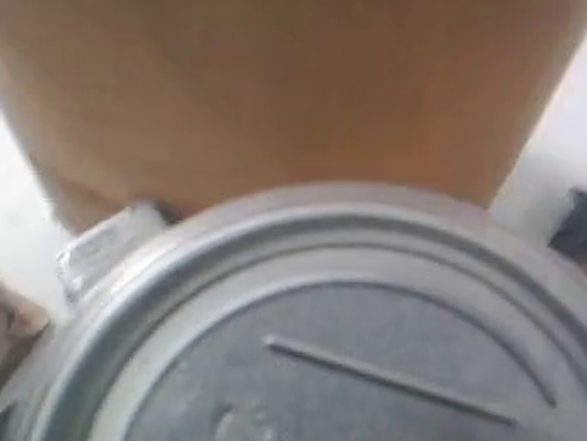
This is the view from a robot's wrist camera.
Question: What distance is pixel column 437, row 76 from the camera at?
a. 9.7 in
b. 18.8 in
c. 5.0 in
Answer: a

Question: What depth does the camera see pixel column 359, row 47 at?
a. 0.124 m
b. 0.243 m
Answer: b

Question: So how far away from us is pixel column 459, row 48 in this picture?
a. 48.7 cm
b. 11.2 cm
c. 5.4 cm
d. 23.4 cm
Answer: d

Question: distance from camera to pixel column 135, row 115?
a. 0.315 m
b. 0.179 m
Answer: a

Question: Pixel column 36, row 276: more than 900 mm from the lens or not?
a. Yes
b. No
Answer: b

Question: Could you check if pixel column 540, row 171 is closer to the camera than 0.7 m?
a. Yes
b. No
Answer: a

